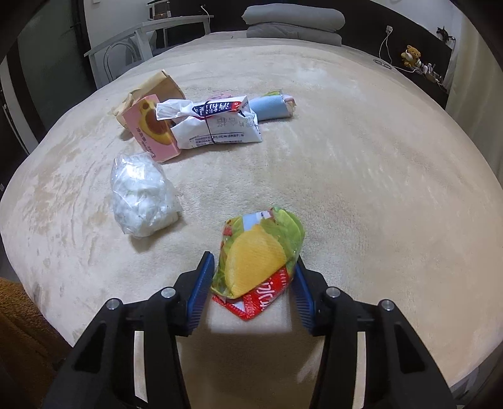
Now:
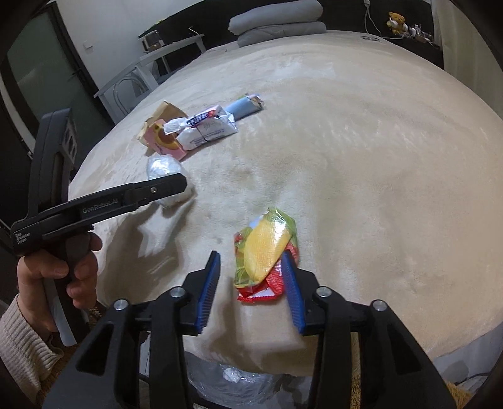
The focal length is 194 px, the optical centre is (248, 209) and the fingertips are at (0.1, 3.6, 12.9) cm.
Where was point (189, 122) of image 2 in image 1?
[197, 109]
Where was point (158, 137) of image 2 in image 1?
[144, 121]
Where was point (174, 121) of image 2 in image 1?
[173, 103]
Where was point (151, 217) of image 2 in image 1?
[116, 241]
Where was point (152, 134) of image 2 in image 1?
[136, 114]
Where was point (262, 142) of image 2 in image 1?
[301, 171]
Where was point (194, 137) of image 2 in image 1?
[199, 133]
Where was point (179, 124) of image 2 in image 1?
[179, 108]
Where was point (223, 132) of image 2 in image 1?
[241, 137]
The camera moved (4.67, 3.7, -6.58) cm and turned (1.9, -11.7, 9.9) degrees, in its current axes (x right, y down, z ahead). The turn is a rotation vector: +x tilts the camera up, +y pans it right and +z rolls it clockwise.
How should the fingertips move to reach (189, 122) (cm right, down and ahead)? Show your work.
Match in image 1: (197, 109)
Lens distortion: noticeable, but triangulation still works here
With the camera's turn undone = (197, 109) rotated by (-1.9, 11.7, -9.9) degrees = (223, 127)
Parallax in x = 223 - 189 = 34 px
Pixels from centre = 223 - 248 = -25 px
Depth = (focal length · move right - pixels from centre · move ahead) / parallax = (194 · 4.67 - (-25) · (-6.58)) / 34 = (905.98 - 164.5) / 34 = 741.48 / 34 = 21.8 cm
Right of the camera ≈ -7.4 cm
Down from the camera ≈ -10.9 cm
From the fingertips = (right, down, depth) - fingertips = (-7.4, -10.9, 21.8) - (0.1, 3.6, 12.9) = (-7.5, -14.5, 8.9) cm
If I closed now, would that point be between the fingertips? no
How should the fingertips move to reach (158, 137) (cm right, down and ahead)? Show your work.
Match in image 1: (144, 121)
Lens distortion: noticeable, but triangulation still works here
With the camera's turn undone = (144, 121) rotated by (-1.9, 11.7, -9.9) degrees = (180, 150)
Parallax in x = 180 - 158 = 22 px
Pixels from centre = 180 - 248 = -68 px
Depth = (focal length · move right - pixels from centre · move ahead) / parallax = (194 · 4.67 - (-68) · (-6.58)) / 22 = (905.98 - 447.44) / 22 = 458.54 / 22 = 20.8 cm
Right of the camera ≈ -11.1 cm
Down from the camera ≈ -8.8 cm
From the fingertips = (right, down, depth) - fingertips = (-11.1, -8.8, 20.8) - (0.1, 3.6, 12.9) = (-11.2, -12.4, 7.9) cm
If I closed now, would that point be between the fingertips? no
